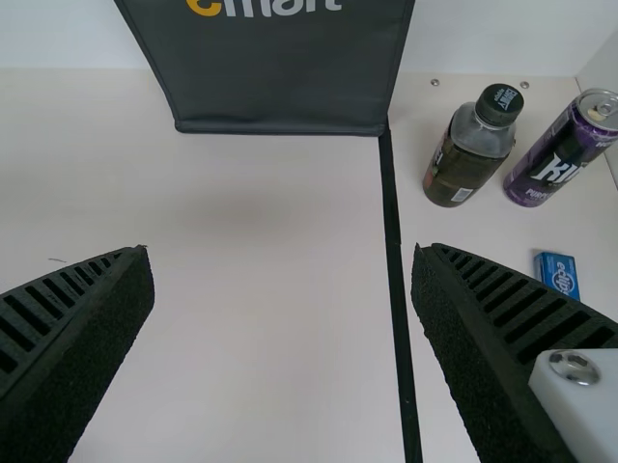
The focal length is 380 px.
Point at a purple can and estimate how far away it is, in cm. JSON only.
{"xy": [582, 132], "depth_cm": 37.4}
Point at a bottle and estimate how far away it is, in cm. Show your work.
Location: (477, 142)
Endpoints: (445, 131), (503, 160)
Size in pixels = √((503 - 445)² + (160 - 131)²) = 65 px
Real size ≈ 6.6 cm
Distance = focal length × real size / size in pixels = 380 × 6.6 / 65 = 38.6 cm
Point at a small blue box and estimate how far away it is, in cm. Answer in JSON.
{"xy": [554, 269], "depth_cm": 44.0}
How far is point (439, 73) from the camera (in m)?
0.59
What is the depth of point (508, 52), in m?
0.56
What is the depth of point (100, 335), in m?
0.08
